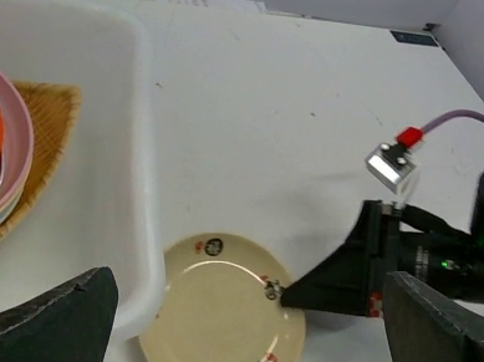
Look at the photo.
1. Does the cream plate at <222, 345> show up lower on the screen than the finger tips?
yes
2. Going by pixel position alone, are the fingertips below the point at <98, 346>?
no
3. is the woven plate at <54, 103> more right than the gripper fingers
no
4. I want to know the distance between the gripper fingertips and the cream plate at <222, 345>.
~0.286 meters
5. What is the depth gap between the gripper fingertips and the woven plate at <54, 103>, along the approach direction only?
~0.275 meters
